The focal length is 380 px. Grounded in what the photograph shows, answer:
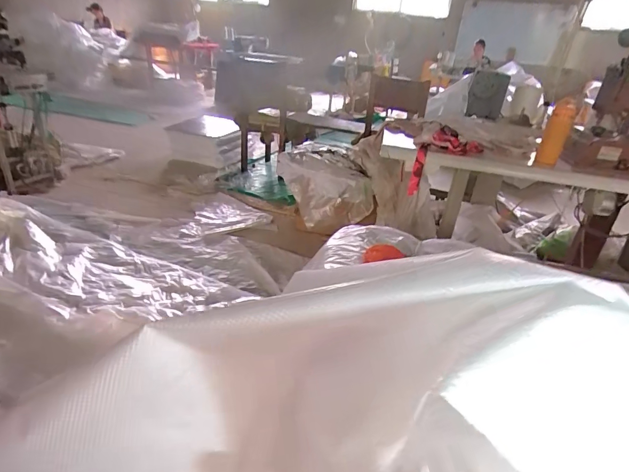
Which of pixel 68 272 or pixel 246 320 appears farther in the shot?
pixel 68 272

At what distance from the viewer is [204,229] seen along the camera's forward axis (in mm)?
2261

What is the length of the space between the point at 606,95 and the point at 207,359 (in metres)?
1.418

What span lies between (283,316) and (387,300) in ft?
0.198

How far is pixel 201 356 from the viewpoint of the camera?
0.876 feet

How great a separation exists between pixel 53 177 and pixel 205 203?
94.4 centimetres

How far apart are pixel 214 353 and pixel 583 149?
4.544 feet

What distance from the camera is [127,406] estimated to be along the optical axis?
0.258 m

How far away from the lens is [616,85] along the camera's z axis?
1153 mm

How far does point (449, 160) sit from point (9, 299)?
5.353 feet

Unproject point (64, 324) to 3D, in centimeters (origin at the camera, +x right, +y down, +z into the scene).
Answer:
(-86.1, 30.4, 132.6)

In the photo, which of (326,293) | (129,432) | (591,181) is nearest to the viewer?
(326,293)

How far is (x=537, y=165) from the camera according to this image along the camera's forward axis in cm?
126.1

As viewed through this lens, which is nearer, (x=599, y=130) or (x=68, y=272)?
(x=599, y=130)

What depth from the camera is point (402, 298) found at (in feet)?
0.656

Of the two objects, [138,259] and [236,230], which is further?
[236,230]

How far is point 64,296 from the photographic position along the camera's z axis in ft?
4.734

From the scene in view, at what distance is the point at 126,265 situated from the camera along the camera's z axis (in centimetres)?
175.0

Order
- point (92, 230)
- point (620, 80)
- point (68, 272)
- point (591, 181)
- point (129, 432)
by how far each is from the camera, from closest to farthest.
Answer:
point (129, 432) < point (620, 80) < point (591, 181) < point (68, 272) < point (92, 230)

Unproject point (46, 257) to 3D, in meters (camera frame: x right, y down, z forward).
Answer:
(-1.185, 0.093, 1.697)

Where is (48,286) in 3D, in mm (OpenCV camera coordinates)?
(-1026, 194, 1481)

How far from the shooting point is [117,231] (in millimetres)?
2007

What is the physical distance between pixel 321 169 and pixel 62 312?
135.6cm
